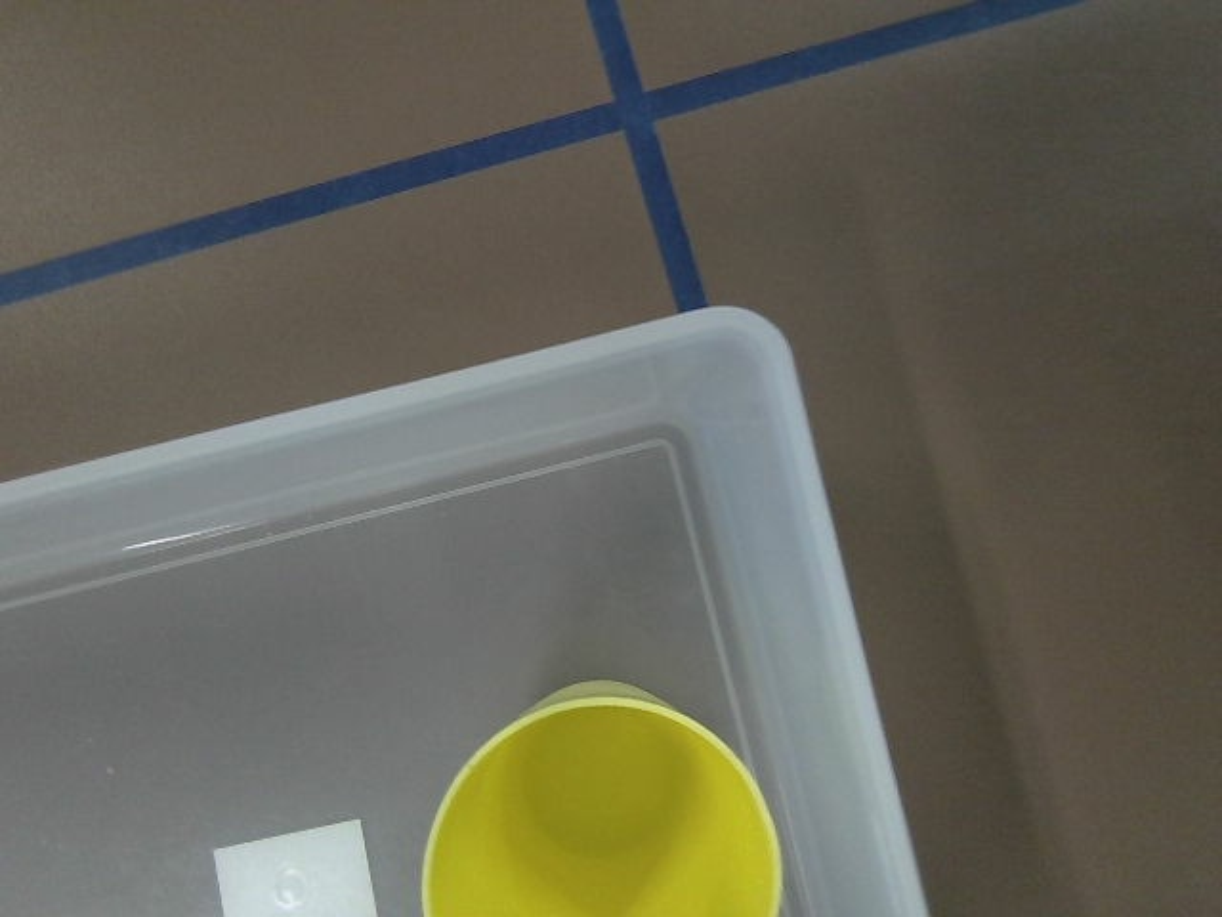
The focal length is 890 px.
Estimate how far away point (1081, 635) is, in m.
0.282
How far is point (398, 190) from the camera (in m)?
0.287
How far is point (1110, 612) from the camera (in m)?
0.282
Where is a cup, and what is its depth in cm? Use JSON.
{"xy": [604, 807], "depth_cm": 26.2}
